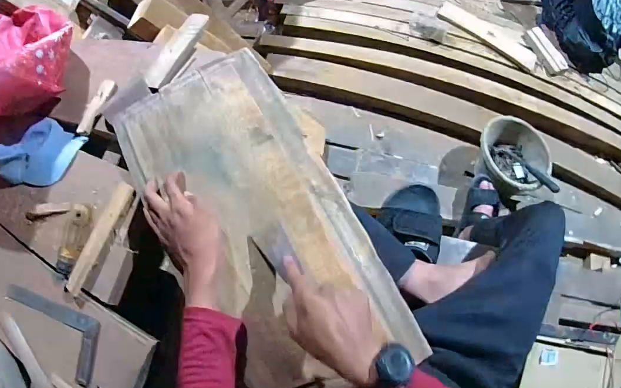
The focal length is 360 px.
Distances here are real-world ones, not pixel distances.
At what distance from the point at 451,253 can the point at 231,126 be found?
20.62 inches

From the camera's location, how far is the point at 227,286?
485 mm

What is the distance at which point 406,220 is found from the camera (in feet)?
2.103

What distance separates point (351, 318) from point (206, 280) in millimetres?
195

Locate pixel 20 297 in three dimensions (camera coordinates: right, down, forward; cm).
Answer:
(-52.8, 17.3, 47.5)

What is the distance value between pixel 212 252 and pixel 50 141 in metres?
0.471

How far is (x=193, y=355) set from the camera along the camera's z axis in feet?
1.309

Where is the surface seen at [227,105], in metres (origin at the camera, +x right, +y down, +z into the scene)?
(-0.133, -0.146, 0.562)

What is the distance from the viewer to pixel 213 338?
0.419 metres

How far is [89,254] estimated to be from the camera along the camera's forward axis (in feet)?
1.616

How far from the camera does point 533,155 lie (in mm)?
1176

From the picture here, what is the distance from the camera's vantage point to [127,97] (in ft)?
1.931

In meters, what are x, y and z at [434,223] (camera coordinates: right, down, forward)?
(0.230, 0.052, 0.639)

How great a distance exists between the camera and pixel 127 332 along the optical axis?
0.463 meters

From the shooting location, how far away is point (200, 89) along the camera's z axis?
1.875 feet
